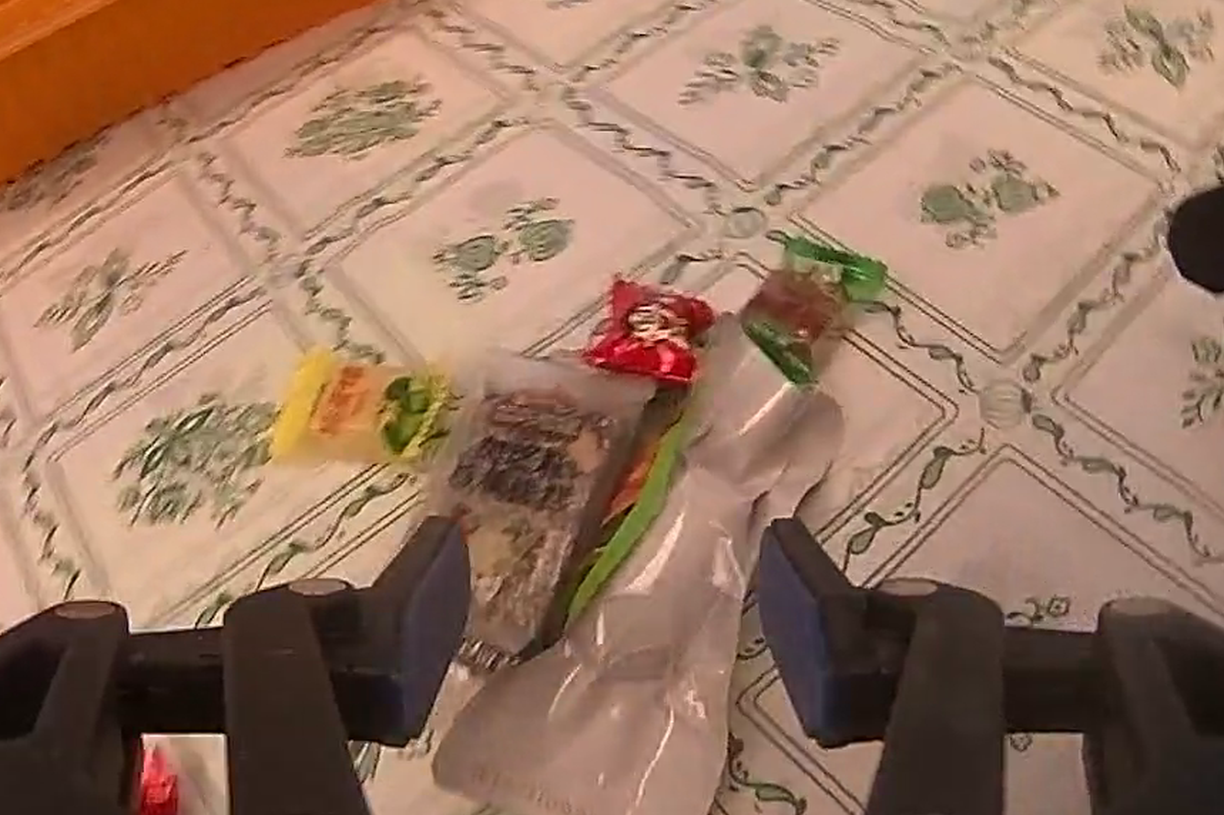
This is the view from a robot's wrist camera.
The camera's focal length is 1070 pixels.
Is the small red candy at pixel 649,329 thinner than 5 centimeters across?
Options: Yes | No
Yes
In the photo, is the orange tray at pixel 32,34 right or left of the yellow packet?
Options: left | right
left
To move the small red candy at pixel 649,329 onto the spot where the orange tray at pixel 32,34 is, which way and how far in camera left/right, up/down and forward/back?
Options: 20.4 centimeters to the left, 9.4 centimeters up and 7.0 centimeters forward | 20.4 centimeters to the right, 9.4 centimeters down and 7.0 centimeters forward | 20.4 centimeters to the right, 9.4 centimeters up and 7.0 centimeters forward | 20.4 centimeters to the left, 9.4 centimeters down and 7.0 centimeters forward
20.4 centimeters to the left, 9.4 centimeters up and 7.0 centimeters forward
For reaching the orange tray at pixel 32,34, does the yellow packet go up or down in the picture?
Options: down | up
up
